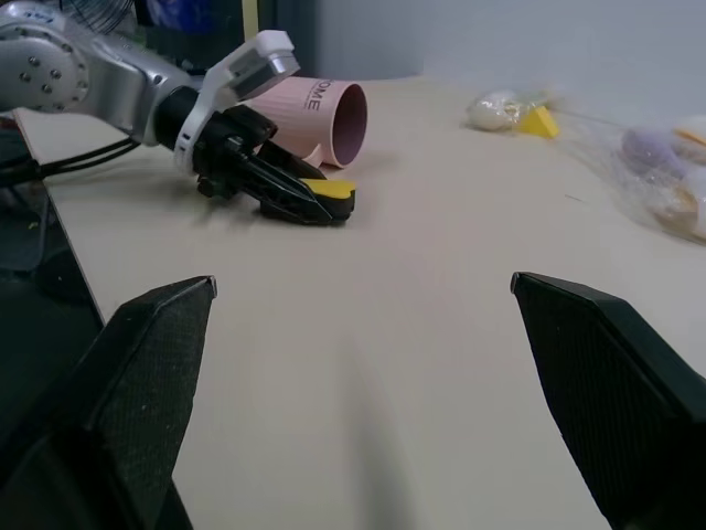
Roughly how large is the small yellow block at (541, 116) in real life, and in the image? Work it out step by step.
Physical span ≈ 3.9 cm
Edges: (537, 134), (544, 106)
Span in the image = sqrt((544 - 537)^2 + (134 - 106)^2) = 29 px
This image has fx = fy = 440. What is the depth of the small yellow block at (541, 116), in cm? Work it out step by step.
Distance = focal length * physical span / span in the image = 440 * 3.9 / 29 = 59.2 cm
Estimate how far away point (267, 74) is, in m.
0.283
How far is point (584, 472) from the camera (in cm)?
7.3
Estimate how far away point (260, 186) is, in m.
0.306
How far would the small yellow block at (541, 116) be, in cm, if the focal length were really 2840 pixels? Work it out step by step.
Distance = focal length * physical span / span in the image = 2840 * 3.9 / 29 = 381.9 cm
